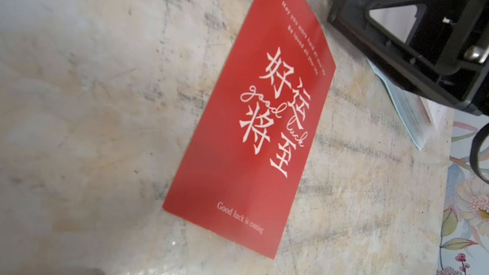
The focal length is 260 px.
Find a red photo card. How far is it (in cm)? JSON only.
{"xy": [236, 183], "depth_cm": 13.7}
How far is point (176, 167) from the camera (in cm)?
11.3
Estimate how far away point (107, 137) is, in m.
0.093
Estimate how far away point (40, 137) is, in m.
0.080
